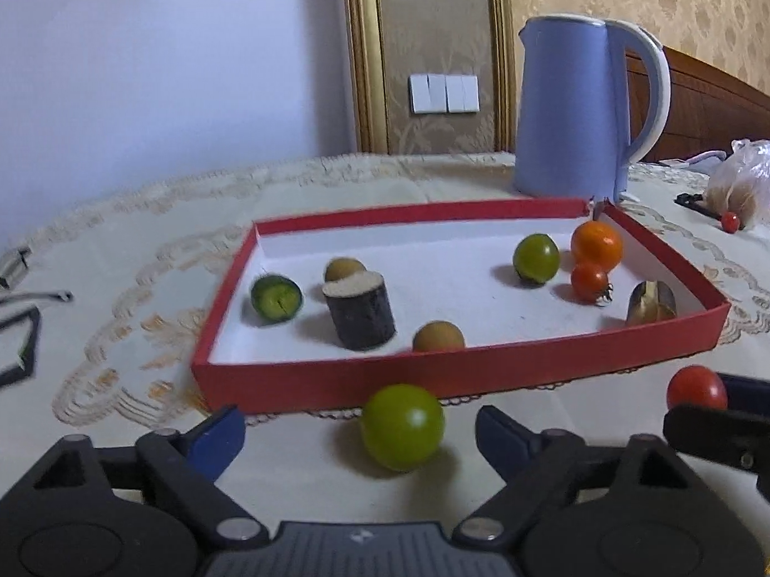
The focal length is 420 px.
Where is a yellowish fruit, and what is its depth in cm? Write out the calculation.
Location: (439, 335)
Endpoints: (414, 337), (461, 334)
Apparent size = √((461 − 414)² + (337 − 334)²) = 47 px
Actual size ≈ 2.4 cm
Depth = focal length × actual size / apparent size = 420 × 2.4 / 47 = 21.4 cm
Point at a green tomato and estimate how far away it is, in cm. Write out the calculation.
Location: (401, 420)
Endpoints: (371, 456), (432, 395)
Apparent size = √((432 − 371)² + (456 − 395)²) = 86 px
Actual size ≈ 3.4 cm
Depth = focal length × actual size / apparent size = 420 × 3.4 / 86 = 16.6 cm
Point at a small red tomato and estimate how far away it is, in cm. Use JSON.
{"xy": [692, 385], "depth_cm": 11.4}
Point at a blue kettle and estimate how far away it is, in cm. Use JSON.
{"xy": [574, 147], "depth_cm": 39.5}
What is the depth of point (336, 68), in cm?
86.8
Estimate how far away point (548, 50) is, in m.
0.364
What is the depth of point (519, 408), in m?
0.184
